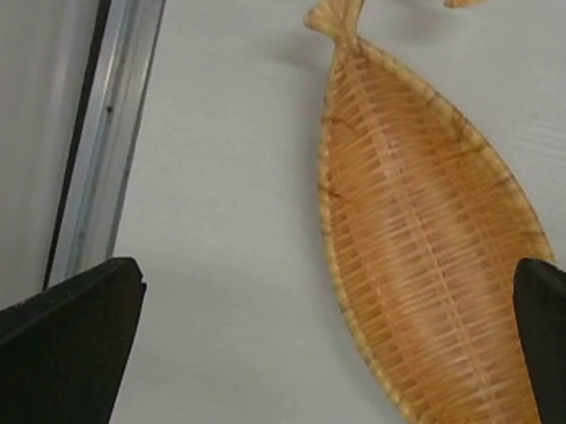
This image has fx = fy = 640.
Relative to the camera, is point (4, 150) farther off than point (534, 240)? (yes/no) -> yes
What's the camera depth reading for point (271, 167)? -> It's about 0.363 metres away.
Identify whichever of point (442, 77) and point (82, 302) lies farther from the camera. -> Point (442, 77) is deeper.
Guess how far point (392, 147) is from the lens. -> The camera is 0.335 metres from point (392, 147).
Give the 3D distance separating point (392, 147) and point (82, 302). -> I'd say 0.240 metres.
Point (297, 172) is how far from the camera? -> It's roughly 0.360 metres from the lens.
